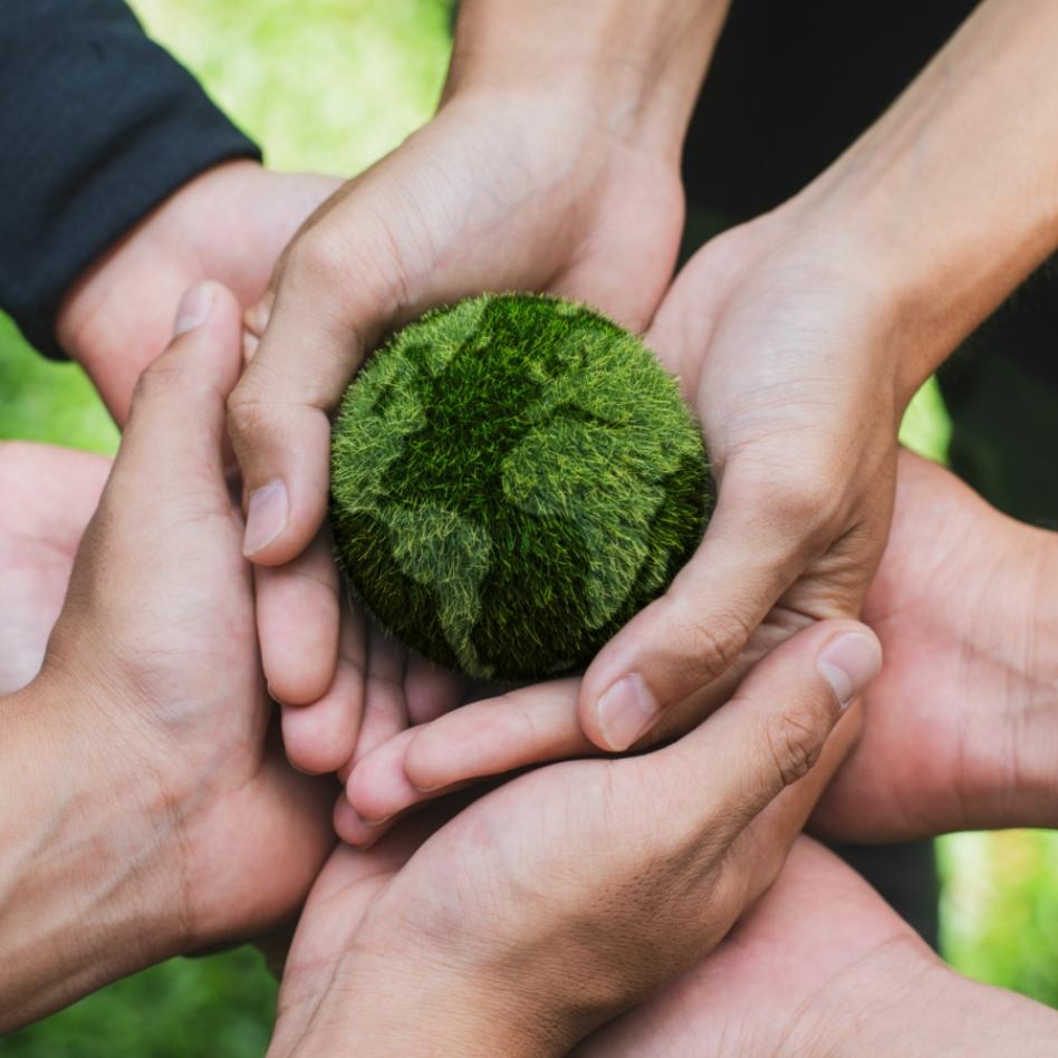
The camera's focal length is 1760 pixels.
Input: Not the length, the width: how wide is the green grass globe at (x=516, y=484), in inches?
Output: Around 3.3 in, I'd say.
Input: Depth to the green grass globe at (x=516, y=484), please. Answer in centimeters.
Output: The depth is 37.5 cm.
